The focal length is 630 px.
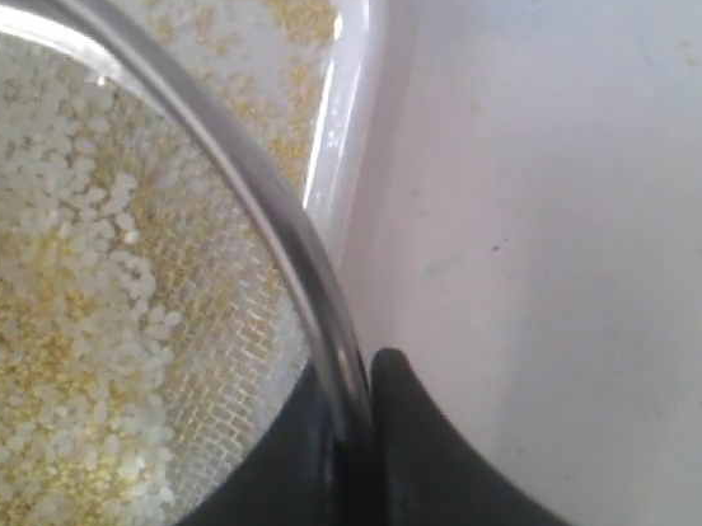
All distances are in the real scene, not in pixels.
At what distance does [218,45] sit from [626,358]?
0.477ft

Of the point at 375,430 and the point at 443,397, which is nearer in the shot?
the point at 375,430

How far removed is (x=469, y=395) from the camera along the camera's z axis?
0.613ft

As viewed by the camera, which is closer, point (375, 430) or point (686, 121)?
point (375, 430)

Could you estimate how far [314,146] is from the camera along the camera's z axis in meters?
0.177

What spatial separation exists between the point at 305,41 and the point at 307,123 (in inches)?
0.89

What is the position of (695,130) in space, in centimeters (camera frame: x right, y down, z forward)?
(9.0, -3.5, 16.5)

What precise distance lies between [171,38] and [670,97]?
13.8 centimetres

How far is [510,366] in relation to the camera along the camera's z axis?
0.183m

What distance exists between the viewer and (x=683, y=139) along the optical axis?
166 mm

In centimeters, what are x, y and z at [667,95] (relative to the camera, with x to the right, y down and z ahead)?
(8.3, -4.4, 16.5)

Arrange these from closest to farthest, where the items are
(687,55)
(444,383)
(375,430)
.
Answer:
1. (375,430)
2. (687,55)
3. (444,383)

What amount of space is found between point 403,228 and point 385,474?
0.107 metres

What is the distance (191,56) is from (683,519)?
0.193 meters

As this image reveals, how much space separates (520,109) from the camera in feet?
0.560

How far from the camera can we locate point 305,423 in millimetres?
90

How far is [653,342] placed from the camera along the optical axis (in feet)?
0.578

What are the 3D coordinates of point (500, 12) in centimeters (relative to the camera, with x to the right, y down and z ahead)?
(4.0, -6.8, 16.7)

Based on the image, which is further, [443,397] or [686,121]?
[443,397]

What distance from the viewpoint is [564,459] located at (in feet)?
0.609

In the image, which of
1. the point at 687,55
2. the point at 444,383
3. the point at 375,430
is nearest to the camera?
the point at 375,430

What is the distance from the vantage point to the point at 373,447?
95mm

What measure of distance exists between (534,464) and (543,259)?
60 millimetres
